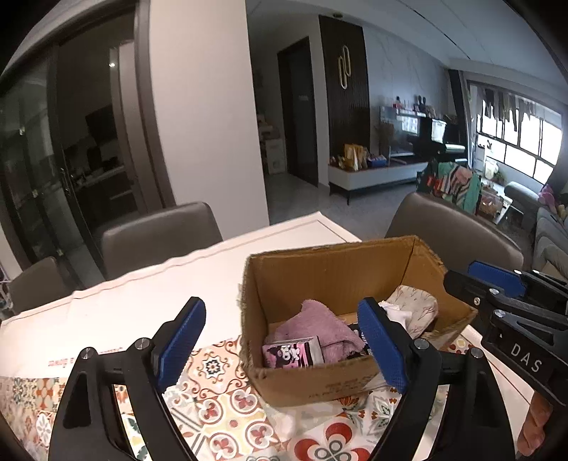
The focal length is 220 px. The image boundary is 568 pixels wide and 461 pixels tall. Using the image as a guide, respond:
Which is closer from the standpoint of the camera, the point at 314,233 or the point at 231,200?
the point at 314,233

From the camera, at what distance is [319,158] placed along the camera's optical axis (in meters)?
2.612

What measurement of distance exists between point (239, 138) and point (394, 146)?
2406 millimetres

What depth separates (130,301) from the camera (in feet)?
1.323

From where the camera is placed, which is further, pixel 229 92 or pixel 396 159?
pixel 396 159

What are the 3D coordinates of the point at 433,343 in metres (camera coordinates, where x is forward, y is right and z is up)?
(0.153, 0.144, -0.097)

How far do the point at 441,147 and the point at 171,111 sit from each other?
3.601 metres

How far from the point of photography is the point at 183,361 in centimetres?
7.8

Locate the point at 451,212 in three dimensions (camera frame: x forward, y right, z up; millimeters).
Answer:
(379, 381, 64)

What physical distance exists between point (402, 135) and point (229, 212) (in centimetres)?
276.0

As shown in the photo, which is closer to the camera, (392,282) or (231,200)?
(392,282)

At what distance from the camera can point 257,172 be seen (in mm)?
1360

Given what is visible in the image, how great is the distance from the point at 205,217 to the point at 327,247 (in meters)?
0.404

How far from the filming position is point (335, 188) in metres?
2.552

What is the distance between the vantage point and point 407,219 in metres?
0.474

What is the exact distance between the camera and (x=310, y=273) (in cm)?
27.9

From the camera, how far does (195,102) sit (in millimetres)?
976
